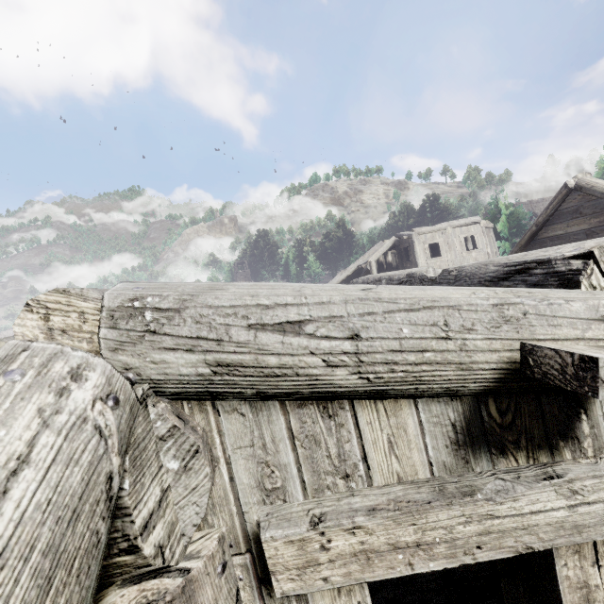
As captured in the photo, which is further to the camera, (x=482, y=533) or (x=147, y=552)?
(x=482, y=533)

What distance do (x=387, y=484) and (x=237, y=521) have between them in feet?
1.80

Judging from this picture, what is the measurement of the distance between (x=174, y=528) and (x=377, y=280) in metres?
3.65

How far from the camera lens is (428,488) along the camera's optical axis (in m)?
1.05

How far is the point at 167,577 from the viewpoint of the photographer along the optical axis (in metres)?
0.89

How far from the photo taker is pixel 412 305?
1.05 metres

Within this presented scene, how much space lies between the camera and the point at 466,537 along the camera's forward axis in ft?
3.28

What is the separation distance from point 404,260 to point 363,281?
17288mm

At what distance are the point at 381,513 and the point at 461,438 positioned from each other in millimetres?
402

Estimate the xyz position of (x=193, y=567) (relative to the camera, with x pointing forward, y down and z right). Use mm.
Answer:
(901, 792, -322)

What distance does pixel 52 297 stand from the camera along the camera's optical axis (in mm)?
970

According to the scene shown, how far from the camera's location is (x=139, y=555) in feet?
2.50

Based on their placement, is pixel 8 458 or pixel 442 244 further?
pixel 442 244

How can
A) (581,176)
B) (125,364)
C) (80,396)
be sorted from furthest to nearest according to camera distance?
1. (581,176)
2. (125,364)
3. (80,396)

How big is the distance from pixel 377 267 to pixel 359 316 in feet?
84.7

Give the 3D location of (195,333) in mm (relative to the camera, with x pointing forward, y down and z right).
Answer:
(953, 100, -335)

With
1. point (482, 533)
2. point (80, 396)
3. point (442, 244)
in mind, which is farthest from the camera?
point (442, 244)

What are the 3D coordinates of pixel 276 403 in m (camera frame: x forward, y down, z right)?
(1.06, 0.36, -0.09)

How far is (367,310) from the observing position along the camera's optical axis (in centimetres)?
103

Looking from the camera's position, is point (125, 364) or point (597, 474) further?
point (597, 474)

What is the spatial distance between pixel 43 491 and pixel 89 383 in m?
0.24

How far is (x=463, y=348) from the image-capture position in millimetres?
1020

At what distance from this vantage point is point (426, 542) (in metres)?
0.99
